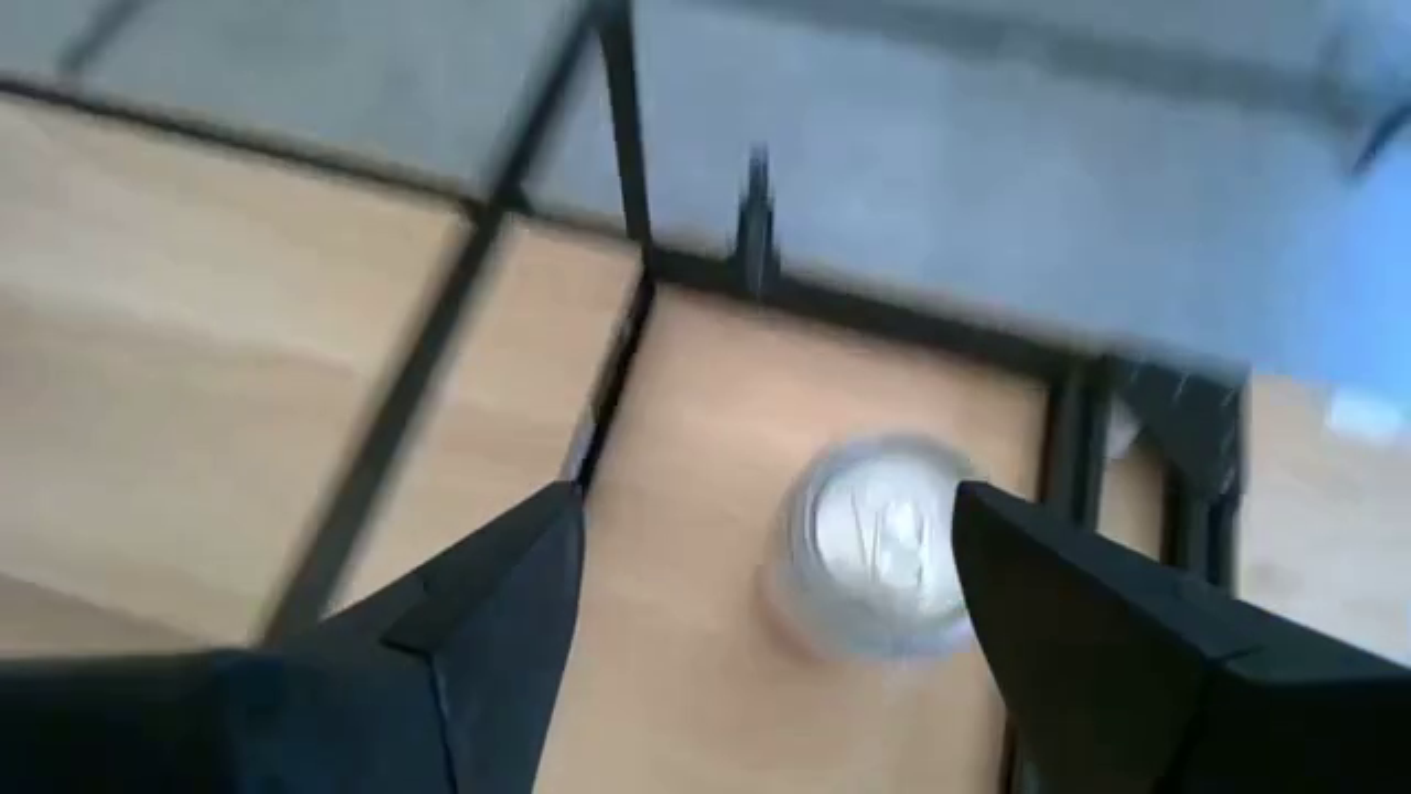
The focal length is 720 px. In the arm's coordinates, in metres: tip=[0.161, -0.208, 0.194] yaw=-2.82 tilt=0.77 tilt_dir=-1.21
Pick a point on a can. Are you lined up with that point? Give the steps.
Can: pixel (865, 596)
Going straight down, the gripper lands at: (750, 643)
Gap right in the image ≈ 0.028 m
Gap up in the image ≈ 0.000 m
Image right, in the arm's axes = (cos(yaw), sin(yaw)) = (cos(-2.82), sin(-2.82)) = (-0.949, -0.316)
Image up, in the arm's axes = (-sin(yaw), cos(yaw)) = (0.316, -0.949)
Move = gap right × image right + gap up × image up = 0.028 × (-0.949, -0.316) + 0.000 × (0.316, -0.949) = (-0.027, -0.009) m
Target = tip + move = (0.161, -0.208) + (-0.027, -0.009) = (0.134, -0.217) m
Length of the move = √((-0.027)² + (-0.009)²) = 0.028 m
Lined up (within 0.02 m)? 0.028 ≥ 0.02, so no
